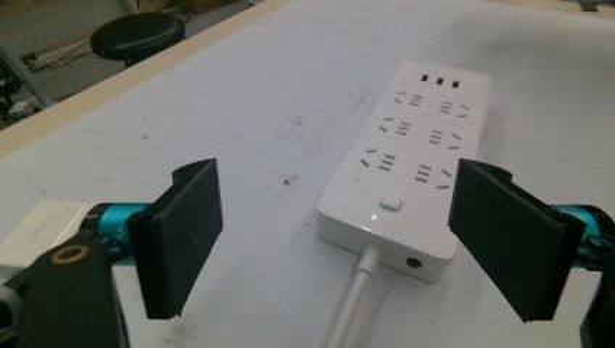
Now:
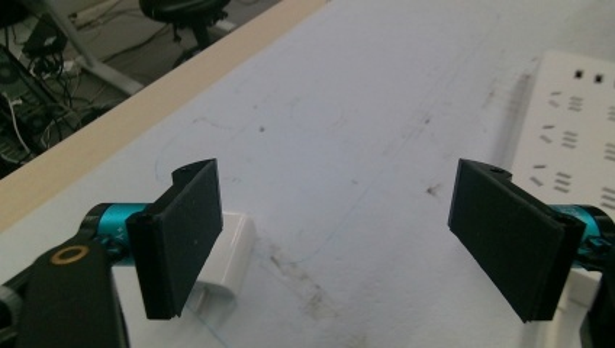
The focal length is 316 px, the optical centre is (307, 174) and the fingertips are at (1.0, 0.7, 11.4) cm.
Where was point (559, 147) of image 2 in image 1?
[392, 134]
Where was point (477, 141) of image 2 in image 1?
[340, 138]
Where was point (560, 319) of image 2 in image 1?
[364, 283]
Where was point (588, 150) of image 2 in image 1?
[416, 135]
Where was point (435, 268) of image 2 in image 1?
[274, 249]
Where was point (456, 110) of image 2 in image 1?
[327, 114]
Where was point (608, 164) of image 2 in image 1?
[430, 146]
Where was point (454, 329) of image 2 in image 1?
[278, 303]
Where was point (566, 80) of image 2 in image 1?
[413, 82]
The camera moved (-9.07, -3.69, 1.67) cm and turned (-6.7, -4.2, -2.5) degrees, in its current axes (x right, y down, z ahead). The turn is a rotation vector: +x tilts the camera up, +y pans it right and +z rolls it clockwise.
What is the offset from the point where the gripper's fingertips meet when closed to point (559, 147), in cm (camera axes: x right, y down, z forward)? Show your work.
Same point in image 1: (392, 134)
Lens distortion: small
Without the rotation = (392, 134) rotated by (6.7, 4.2, 2.5) degrees = (422, 99)
Parallax in x = 422 − 559 = -137 px
Pixels from centre = 422 − 307 = 115 px
Depth = (focal length × move right − pixels from centre × move ahead) / parallax = (316 × (-9.07) − 115 × 1.67) / (-137) = (-2866.12 − 192.05) / (-137) = -3058.17 / (-137) = 22.3 cm
Right of the camera ≈ 18.0 cm
Down from the camera ≈ -1.9 cm
Offset = (right, down, depth) − fingertips = (18.0, -1.9, 22.3) − (1.0, 0.7, 11.4) = (17.0, -2.6, 10.9) cm
If I closed now, would that point be between the fingertips? no
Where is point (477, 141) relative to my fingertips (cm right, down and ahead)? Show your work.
Same point in image 1: (340, 138)
Lens distortion: small
Without the rotation = (340, 138) rotated by (6.7, 4.2, 2.5) degrees = (367, 101)
Parallax in x = 367 − 477 = -110 px
Pixels from centre = 367 − 307 = 60 px
Depth = (focal length × move right − pixels from centre × move ahead) / parallax = (316 × (-9.07) − 60 × 1.67) / (-110) = (-2866.12 − 100.2) / (-110) = -2966.32 / (-110) = 27.0 cm
Right of the camera ≈ 14.7 cm
Down from the camera ≈ -2.8 cm
Offset = (right, down, depth) − fingertips = (14.7, -2.8, 27.0) − (1.0, 0.7, 11.4) = (13.7, -3.5, 15.6) cm
If I closed now, would that point be between the fingertips? no
